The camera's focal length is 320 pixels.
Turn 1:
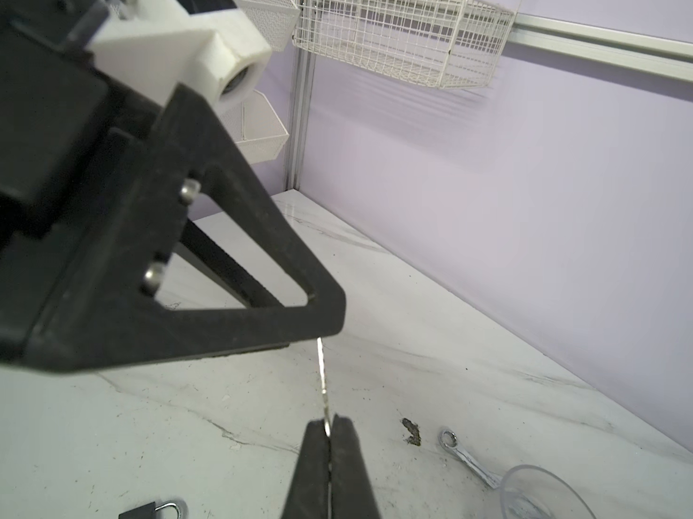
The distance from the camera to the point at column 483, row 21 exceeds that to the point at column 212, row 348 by 0.366 meters.
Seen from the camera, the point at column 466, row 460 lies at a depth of 0.380 meters.
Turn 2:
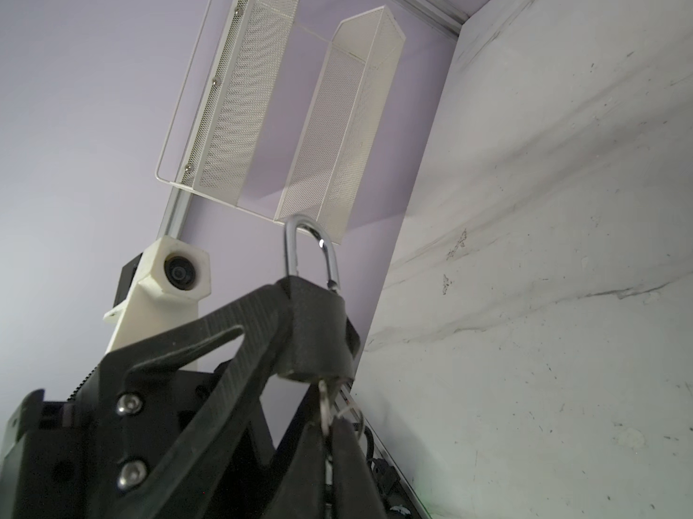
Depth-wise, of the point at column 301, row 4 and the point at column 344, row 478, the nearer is the point at column 344, row 478.
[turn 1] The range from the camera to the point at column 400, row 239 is 0.685 meters.
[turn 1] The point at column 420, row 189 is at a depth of 0.619 meters.
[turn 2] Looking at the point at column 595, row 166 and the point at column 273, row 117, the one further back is the point at column 273, row 117.
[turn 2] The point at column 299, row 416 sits 0.116 meters from the camera.
